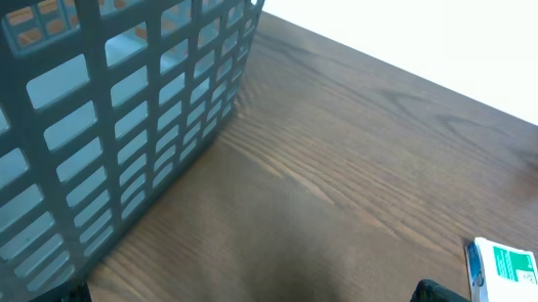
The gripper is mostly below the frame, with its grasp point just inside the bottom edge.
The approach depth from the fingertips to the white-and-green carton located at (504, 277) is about 15.8 cm.
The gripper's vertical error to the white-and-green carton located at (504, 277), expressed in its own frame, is 13.8 cm down.
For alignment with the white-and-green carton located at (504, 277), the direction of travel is right.
